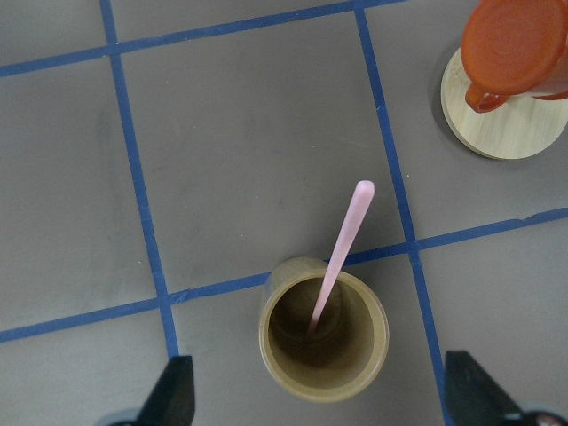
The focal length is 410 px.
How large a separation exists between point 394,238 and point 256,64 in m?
0.21

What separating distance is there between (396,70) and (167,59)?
21.8cm

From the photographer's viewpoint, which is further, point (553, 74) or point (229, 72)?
point (229, 72)

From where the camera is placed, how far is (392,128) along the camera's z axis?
0.40 metres

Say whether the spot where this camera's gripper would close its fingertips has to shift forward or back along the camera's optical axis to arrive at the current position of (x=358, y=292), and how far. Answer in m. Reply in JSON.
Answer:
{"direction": "forward", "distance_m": 0.107}

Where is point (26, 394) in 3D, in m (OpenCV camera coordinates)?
(-0.234, 0.164, 0.369)

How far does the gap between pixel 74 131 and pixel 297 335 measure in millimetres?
276

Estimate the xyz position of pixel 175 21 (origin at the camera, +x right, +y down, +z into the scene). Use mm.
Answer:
(-104, -181, 389)

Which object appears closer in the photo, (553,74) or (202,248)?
(553,74)

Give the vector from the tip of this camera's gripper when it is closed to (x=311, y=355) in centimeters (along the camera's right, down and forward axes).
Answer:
(0.9, 5.8, 17.6)

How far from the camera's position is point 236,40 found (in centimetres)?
39.1

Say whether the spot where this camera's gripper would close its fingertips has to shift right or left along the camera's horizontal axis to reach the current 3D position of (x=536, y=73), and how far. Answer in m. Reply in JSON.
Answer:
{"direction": "right", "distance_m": 0.134}

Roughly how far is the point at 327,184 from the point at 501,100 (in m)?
0.16

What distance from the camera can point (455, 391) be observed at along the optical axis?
0.446 feet

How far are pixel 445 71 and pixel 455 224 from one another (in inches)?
5.74

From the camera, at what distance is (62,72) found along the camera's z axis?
382 millimetres

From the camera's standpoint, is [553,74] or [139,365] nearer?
[553,74]

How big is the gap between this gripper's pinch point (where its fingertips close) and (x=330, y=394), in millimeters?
111

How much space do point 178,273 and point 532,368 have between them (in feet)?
1.14

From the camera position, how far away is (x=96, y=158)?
0.38m

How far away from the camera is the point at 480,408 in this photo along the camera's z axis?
0.391ft

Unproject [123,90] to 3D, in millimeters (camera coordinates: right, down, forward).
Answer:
(-151, -114, 384)

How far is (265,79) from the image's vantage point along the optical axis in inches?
15.39

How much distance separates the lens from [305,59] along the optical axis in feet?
1.29

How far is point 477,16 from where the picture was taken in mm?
256
